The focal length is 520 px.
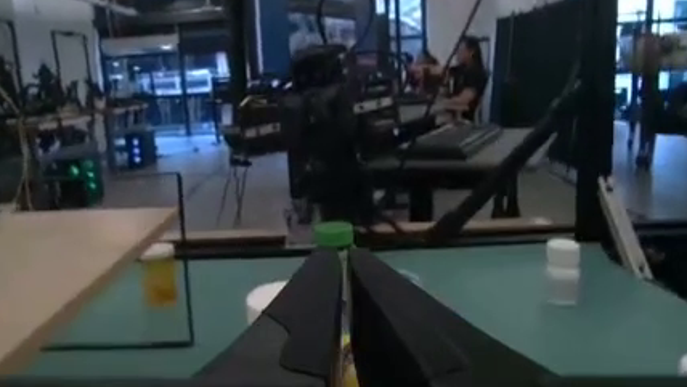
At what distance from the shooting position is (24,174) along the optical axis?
3.82m

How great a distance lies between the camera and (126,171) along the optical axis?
4909 millimetres

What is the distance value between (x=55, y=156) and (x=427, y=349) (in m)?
4.81

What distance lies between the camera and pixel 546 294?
0.62 meters

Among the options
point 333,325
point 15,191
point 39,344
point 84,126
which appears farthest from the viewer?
point 84,126

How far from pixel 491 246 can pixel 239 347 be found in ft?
2.46

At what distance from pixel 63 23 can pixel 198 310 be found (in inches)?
203.88

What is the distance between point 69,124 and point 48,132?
0.22 meters

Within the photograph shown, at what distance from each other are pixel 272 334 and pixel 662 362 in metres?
0.52

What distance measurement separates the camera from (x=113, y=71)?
4.80m

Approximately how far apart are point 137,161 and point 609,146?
4.81 meters

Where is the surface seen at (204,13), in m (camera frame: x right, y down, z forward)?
(-1.354, -1.746, 4.898)

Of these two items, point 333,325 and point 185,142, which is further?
point 185,142

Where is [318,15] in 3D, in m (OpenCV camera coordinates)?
(-0.070, -0.479, 1.384)

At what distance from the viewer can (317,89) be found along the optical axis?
1.960ft

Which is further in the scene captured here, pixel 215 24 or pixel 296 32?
pixel 215 24

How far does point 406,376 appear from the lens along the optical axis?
0.07m

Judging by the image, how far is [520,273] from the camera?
0.69 metres

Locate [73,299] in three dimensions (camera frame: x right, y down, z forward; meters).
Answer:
(-0.159, 0.062, 0.292)

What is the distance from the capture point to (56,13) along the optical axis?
471.5 cm

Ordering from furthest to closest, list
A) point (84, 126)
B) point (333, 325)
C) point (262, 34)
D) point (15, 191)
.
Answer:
point (84, 126) > point (15, 191) > point (262, 34) > point (333, 325)

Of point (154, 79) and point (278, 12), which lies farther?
point (154, 79)

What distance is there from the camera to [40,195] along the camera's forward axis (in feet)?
13.04
